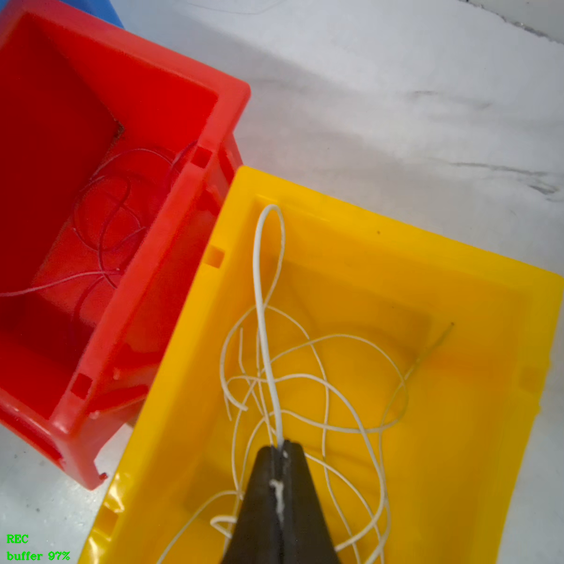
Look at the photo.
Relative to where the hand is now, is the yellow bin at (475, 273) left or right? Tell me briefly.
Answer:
Right, as far as I can tell.
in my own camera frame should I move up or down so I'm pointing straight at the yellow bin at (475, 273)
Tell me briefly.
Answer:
Move the hand up.
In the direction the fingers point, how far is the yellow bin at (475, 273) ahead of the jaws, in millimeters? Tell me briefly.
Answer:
Looks like 35 millimetres.
